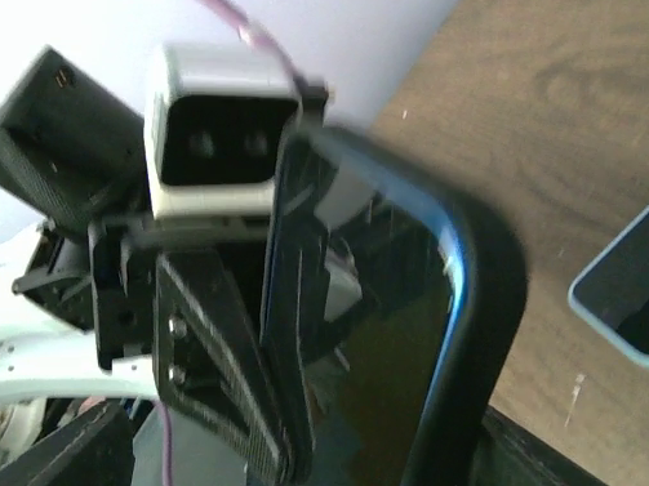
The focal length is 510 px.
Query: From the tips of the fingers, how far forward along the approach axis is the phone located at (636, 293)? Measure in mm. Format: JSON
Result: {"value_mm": 190}
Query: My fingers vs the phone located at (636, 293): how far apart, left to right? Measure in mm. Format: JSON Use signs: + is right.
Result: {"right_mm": 206}
